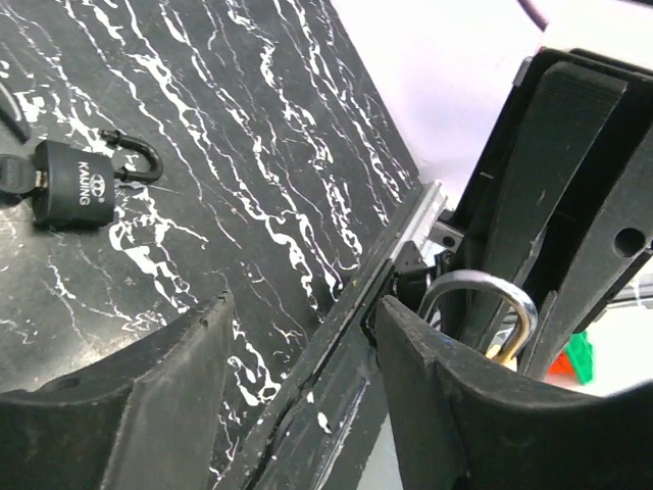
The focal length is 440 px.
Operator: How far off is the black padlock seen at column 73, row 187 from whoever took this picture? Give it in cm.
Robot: 29.5 centimeters.
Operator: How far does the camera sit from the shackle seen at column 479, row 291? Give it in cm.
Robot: 14.9 centimeters.
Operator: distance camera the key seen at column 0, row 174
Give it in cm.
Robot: 27.4 centimeters.
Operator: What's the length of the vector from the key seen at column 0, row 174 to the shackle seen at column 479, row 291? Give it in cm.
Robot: 29.5 centimeters.
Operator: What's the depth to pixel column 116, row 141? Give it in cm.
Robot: 35.4 centimeters.
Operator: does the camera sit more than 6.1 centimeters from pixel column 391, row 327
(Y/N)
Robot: Y.
